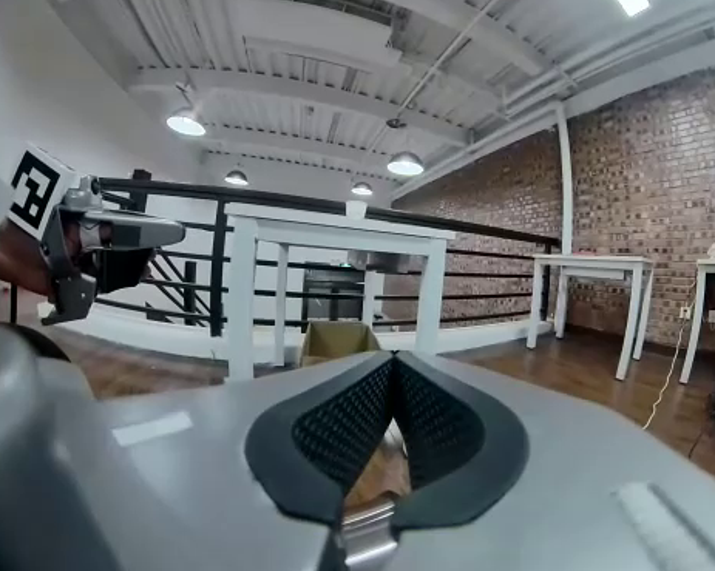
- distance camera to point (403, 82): 201 cm
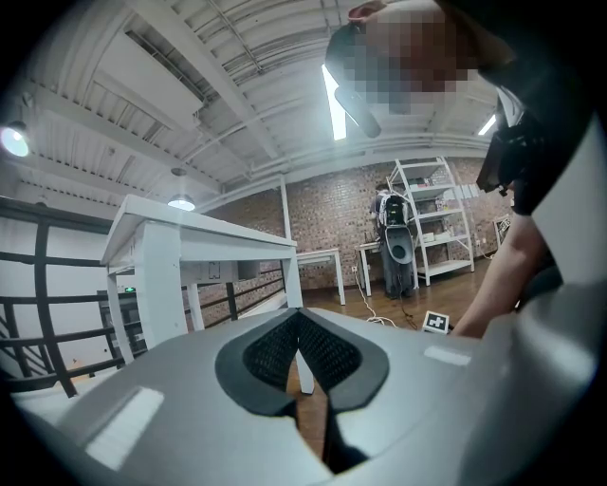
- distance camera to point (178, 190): 263 cm
